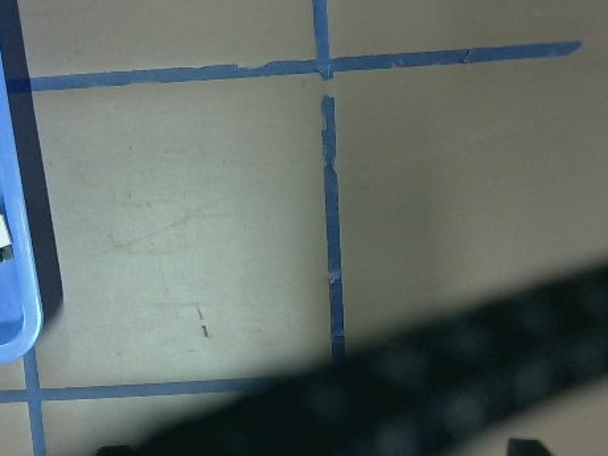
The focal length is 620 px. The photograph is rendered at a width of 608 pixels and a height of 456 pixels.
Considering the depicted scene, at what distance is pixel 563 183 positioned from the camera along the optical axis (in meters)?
0.443

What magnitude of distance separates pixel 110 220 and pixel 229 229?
0.088 metres

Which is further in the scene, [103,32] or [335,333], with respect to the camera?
[335,333]

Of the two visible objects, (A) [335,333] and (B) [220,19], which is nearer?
(B) [220,19]

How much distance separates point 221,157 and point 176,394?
0.188 metres

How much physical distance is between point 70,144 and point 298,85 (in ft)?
0.555

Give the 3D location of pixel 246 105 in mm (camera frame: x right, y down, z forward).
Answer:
(-41, -87, 437)

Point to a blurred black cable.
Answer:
[369, 431]

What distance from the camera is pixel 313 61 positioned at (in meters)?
0.430

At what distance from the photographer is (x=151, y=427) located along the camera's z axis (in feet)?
1.577

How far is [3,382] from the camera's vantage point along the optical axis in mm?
471

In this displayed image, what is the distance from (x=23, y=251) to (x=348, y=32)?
0.273 meters

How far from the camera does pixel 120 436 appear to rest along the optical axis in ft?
1.579

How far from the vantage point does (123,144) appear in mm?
442

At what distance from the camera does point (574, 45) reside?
1.400ft

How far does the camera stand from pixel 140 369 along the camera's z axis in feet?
1.553

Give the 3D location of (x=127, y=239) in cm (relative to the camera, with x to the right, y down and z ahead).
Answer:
(-13.1, 0.9, 45.5)
